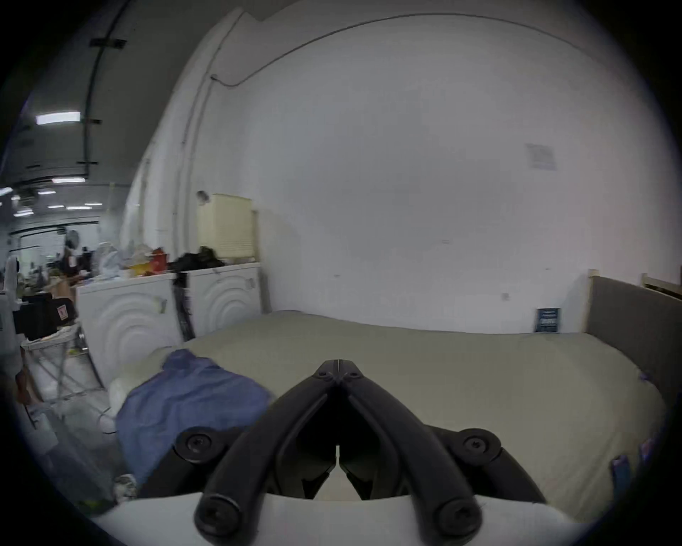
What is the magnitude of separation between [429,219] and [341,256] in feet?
1.826

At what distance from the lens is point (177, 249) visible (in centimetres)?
148.4

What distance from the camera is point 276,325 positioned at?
43.22 inches

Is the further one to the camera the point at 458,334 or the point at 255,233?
the point at 255,233

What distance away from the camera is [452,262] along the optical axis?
941 millimetres

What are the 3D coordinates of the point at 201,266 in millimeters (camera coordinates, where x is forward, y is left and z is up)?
(1018, 831, 42)

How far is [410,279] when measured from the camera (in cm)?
104.6

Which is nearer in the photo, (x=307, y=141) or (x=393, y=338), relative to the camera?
(x=393, y=338)

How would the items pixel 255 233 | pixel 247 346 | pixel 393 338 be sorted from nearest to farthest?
pixel 247 346 < pixel 393 338 < pixel 255 233

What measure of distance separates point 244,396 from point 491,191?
132.6 centimetres

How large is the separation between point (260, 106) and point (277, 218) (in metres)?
1.240

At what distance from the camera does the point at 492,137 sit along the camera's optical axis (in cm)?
73.4

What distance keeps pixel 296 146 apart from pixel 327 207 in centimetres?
56.7

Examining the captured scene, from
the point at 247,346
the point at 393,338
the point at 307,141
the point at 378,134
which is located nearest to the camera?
the point at 247,346

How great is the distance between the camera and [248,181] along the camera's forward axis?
152.6 centimetres

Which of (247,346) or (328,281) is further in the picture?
(328,281)

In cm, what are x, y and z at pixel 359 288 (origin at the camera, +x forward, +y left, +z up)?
(118.5, -10.7, -8.6)

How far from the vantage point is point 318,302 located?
132.8 centimetres

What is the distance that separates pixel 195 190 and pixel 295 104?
127.1 cm

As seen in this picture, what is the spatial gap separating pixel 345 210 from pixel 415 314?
0.724 m

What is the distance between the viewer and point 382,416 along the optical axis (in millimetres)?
60

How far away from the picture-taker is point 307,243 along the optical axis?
131.5cm

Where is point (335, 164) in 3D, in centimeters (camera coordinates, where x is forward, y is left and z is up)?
(115.8, 3.8, 68.7)
